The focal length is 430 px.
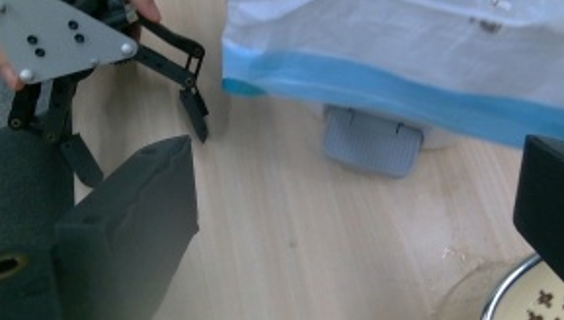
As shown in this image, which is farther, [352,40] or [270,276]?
[270,276]

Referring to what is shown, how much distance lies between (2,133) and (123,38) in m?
0.271

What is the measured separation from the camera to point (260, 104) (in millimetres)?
348

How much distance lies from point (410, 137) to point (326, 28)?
0.163 metres

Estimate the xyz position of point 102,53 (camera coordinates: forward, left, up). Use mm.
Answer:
(244, 101, 60)

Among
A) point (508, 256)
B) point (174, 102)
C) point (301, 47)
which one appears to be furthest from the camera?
point (174, 102)

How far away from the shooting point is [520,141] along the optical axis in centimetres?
14.0

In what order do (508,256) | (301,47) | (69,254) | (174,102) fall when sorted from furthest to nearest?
(174,102) > (508,256) > (301,47) > (69,254)

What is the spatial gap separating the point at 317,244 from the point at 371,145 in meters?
0.081

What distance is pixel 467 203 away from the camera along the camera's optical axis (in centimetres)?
30.5

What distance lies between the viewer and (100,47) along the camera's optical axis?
0.243 m

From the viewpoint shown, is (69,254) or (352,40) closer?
(69,254)

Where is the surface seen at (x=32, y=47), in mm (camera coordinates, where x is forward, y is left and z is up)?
(231, 132, 60)

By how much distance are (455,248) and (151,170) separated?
26.6cm

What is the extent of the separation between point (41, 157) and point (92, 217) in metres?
0.404

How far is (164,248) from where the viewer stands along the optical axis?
0.280ft

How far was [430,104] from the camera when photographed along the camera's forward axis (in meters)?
0.152

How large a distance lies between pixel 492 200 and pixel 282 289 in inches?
6.55

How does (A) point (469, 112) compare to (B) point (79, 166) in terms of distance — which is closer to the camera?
(A) point (469, 112)

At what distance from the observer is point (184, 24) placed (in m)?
0.382

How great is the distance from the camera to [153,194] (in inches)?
3.16

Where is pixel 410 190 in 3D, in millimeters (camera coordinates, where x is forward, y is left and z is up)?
(312, -96, -23)

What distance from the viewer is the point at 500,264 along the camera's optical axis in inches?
11.20
